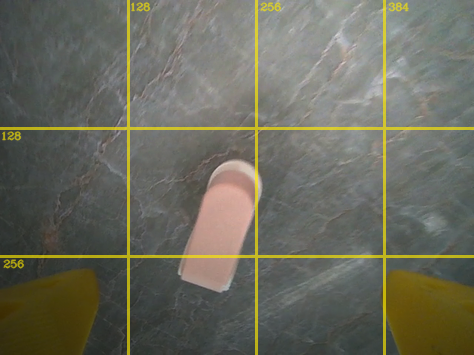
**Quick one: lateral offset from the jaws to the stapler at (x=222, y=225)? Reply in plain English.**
The TCP must translate sideways to align with the stapler at (x=222, y=225), by 0.8 centimetres to the left.

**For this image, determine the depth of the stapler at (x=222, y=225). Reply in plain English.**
Looking through the camera, the stapler at (x=222, y=225) is about 12.3 centimetres away.

